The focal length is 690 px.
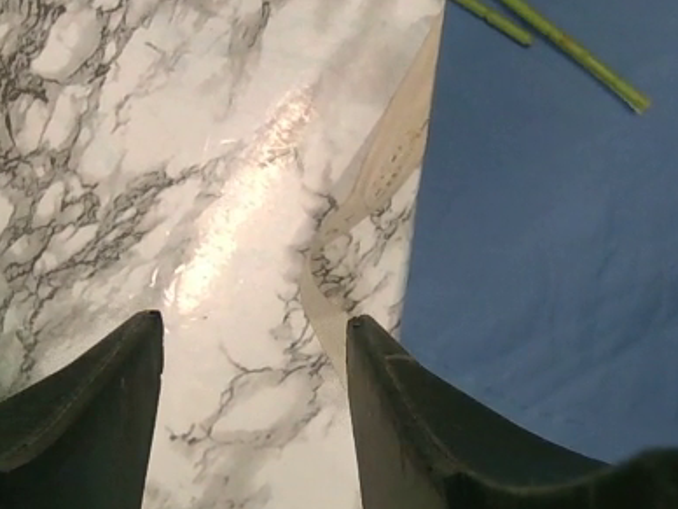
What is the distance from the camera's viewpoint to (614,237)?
0.318 meters

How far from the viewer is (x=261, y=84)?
30.9 cm

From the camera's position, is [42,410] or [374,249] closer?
[42,410]

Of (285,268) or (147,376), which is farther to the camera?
(285,268)

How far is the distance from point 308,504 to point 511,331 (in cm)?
13.4

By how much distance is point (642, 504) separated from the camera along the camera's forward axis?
0.124 ft

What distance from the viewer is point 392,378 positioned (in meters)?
0.105

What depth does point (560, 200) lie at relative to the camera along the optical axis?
0.316 meters

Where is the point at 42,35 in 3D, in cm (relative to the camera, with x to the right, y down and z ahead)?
(-13.9, -10.3, 30.7)

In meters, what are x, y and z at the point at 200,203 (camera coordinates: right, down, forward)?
(-0.066, -0.024, 0.321)

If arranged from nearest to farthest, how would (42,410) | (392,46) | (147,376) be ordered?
1. (42,410)
2. (147,376)
3. (392,46)

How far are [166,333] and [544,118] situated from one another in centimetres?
20.3

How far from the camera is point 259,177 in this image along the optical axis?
31.8 centimetres

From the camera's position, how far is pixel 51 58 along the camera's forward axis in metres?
0.310

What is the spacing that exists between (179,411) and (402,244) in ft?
0.462

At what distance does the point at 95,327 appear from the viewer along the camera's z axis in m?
0.336

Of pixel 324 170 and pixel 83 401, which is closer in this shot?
pixel 83 401

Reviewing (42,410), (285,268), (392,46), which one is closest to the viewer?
(42,410)

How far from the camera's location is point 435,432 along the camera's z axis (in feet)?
0.278

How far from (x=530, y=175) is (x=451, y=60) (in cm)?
6.2

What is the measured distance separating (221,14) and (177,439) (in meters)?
0.209

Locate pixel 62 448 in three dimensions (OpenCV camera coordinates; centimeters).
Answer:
(-3.3, 2.3, 8.0)

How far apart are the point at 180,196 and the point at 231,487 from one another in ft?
0.496
